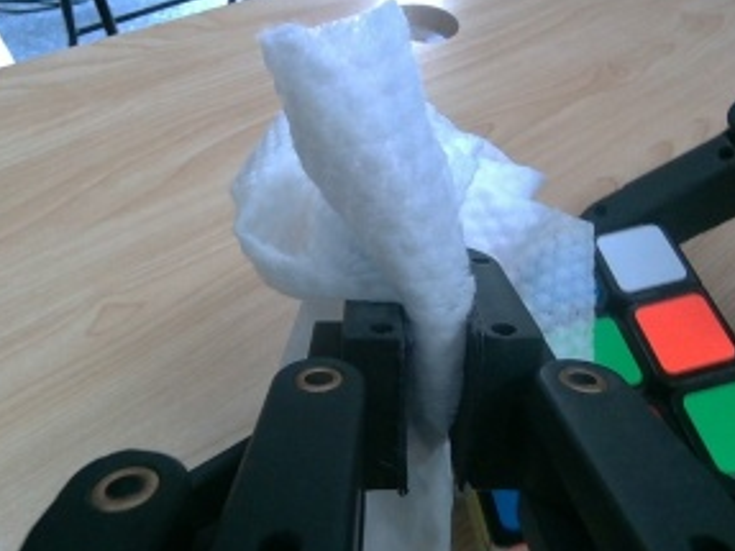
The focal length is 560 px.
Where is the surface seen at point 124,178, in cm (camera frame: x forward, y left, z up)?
(24.8, 10.9, 4.4)

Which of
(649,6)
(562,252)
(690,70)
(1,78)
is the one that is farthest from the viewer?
(649,6)

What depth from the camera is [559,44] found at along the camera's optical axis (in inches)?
13.52

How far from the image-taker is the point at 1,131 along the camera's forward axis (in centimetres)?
26.4

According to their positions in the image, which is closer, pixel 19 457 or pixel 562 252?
pixel 562 252

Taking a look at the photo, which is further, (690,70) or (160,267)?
(690,70)

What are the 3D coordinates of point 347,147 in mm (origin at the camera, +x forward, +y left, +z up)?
(71, 3, 16)

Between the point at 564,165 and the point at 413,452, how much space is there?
0.705ft

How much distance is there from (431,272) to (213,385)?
0.422 feet

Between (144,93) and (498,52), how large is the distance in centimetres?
20.4

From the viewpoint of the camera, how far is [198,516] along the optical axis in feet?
0.20

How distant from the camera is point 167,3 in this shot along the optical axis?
57.28 inches

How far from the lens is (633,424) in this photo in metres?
0.06

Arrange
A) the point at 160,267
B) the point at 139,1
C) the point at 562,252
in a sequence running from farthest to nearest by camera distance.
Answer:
the point at 139,1, the point at 160,267, the point at 562,252

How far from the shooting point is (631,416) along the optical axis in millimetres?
63

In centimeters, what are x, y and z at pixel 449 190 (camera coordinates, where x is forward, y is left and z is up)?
(8.1, -1.2, 1.2)

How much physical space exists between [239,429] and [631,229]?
0.13 metres

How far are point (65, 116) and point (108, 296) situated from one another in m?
0.12

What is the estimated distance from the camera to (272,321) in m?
0.20

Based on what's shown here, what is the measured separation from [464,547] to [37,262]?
7.31 inches

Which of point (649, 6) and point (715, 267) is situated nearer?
point (715, 267)

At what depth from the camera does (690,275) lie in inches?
4.44

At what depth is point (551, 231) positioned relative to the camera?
101 mm
